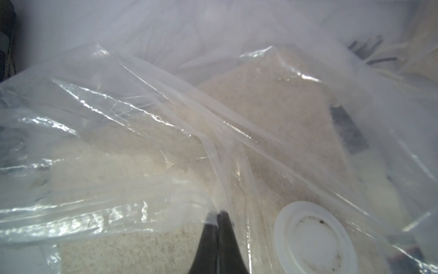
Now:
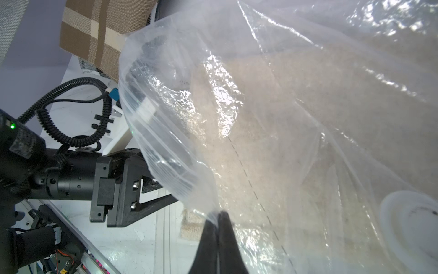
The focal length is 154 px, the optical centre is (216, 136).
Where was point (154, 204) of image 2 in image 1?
moved
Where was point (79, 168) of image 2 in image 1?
moved
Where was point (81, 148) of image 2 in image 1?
moved
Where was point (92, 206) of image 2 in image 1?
moved
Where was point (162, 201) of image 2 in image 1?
moved
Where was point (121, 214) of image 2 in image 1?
moved
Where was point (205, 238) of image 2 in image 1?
on the gripper
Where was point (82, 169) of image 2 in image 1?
moved
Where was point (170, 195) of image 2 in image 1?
moved
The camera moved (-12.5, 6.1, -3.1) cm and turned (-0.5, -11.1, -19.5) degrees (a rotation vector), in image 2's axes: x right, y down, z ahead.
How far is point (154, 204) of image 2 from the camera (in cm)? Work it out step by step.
Match in image 1: it moved, so can't triangulate
Depth ≈ 18.0 cm
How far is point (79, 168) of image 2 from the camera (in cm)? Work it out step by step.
Match in image 1: it moved, so can't triangulate
Depth ≈ 18.0 cm
